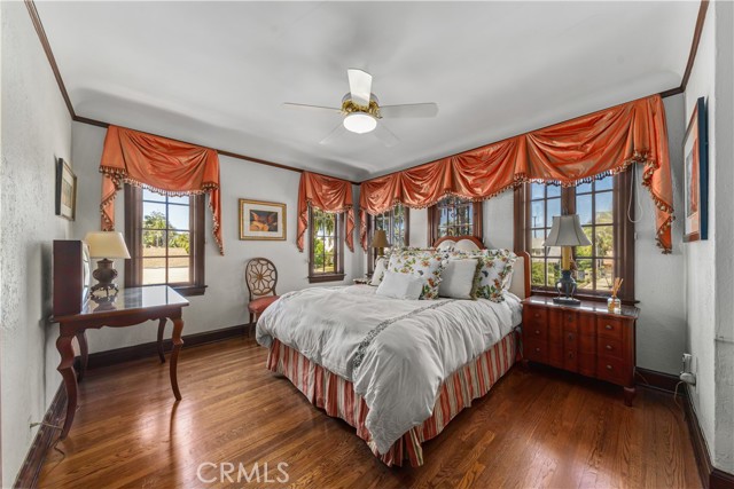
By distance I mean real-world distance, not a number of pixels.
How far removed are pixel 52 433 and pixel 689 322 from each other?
4.50 meters

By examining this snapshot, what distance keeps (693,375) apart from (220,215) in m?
4.56

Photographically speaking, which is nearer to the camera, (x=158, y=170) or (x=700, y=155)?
(x=700, y=155)

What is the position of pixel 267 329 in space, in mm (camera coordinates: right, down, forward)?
(-910, 779, 2641)

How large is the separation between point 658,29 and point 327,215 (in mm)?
4245

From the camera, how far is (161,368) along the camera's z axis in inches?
114

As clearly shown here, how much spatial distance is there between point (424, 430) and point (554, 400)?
1.25m

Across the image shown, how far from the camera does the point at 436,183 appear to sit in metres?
4.07

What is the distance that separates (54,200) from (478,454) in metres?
3.35

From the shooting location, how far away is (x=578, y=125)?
9.14ft

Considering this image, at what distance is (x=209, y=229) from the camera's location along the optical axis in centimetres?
371

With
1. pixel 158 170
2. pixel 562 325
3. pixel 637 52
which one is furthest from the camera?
pixel 158 170

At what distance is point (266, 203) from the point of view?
13.9 ft

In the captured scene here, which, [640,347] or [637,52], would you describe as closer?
[637,52]

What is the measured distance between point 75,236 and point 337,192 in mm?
3321

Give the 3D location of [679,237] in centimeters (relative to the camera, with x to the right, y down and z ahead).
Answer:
(258, -6, 237)

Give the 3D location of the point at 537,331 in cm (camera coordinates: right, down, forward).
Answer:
(159, 81, 268)

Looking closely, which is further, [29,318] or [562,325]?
[562,325]

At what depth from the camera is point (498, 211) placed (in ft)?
11.6

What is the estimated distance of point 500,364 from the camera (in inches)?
102

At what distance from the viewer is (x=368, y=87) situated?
205cm

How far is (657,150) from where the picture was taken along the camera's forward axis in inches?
93.0

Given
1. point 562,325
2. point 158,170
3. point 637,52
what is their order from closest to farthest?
point 637,52 → point 562,325 → point 158,170
